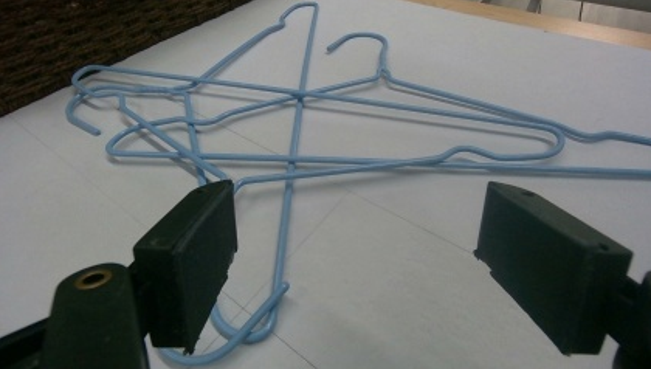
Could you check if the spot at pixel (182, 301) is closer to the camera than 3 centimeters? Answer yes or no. No.
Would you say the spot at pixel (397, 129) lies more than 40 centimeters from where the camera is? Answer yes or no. No.
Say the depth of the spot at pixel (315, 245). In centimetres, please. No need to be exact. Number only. 19
